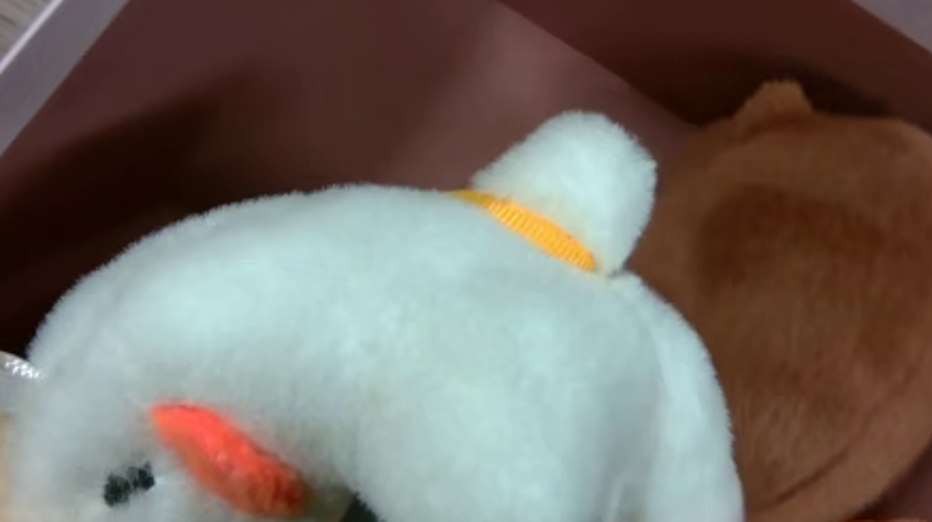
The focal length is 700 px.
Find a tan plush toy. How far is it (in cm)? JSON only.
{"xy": [817, 252], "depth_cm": 13.4}
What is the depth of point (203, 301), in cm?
7.8
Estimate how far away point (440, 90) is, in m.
0.213
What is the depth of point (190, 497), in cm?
8.4
